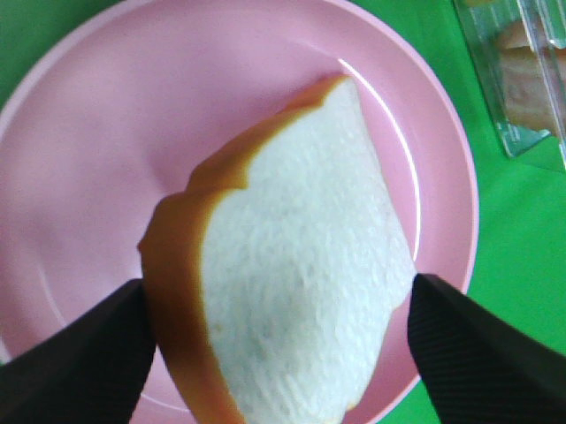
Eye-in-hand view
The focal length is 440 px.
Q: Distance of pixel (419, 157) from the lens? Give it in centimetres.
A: Estimated at 21.4 centimetres.
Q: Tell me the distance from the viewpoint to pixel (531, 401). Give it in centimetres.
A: 6.8 centimetres, roughly.
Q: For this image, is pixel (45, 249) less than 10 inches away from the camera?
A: yep
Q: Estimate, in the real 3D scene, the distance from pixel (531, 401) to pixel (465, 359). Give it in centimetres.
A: 2.3 centimetres or so.
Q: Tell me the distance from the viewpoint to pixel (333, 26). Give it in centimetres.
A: Approximately 18.0 centimetres.
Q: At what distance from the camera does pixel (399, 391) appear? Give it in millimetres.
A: 214 millimetres or so.
